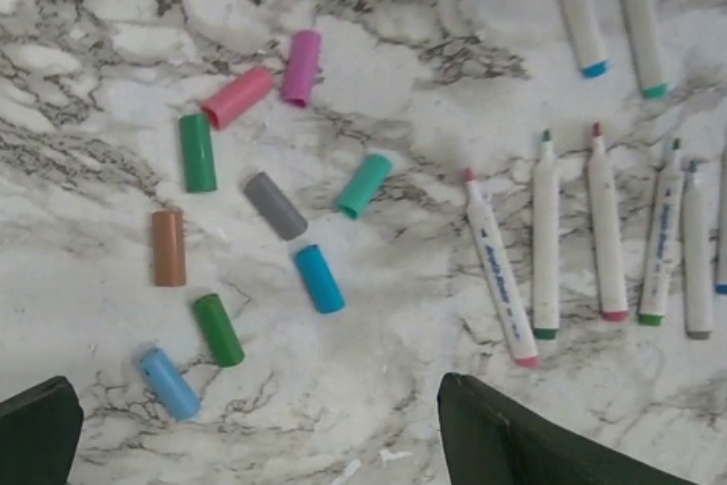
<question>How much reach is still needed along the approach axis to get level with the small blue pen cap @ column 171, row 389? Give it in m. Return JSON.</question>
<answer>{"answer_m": 0.058}</answer>
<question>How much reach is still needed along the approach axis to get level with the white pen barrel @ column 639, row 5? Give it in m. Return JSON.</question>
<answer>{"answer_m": 0.273}</answer>
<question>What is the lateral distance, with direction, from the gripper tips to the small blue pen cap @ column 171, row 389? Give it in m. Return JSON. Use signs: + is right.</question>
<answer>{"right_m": -0.040}</answer>
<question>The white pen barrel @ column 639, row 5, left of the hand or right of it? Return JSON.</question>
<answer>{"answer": "right"}</answer>
